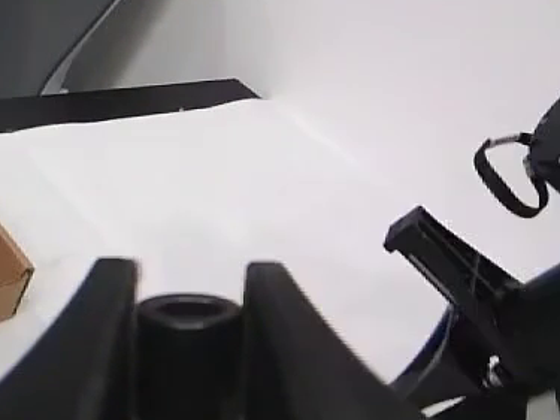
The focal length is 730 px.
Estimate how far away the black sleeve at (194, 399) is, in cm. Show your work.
Physical size ≈ 1.5 cm
Edges: (135, 399), (242, 399)
Size in the image = 242 - 135 = 107 px
Depth = focal length * physical size / size in the image = 730 * 1.5 / 107 = 10.2 cm
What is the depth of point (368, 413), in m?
0.07
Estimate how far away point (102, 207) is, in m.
0.62
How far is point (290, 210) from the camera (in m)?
0.71
